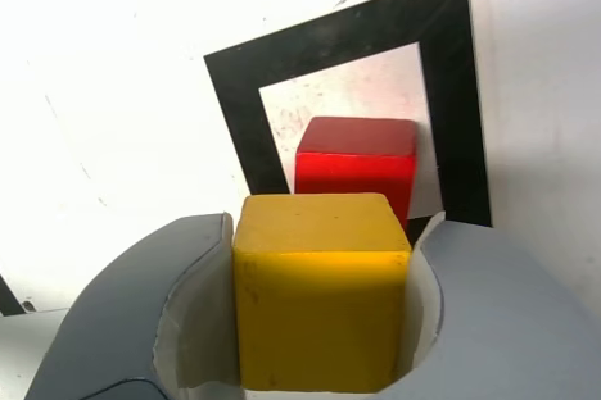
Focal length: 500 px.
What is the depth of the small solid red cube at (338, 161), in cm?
16.0
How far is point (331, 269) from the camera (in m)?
0.107
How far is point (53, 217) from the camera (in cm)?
26.7
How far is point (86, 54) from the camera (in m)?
0.213
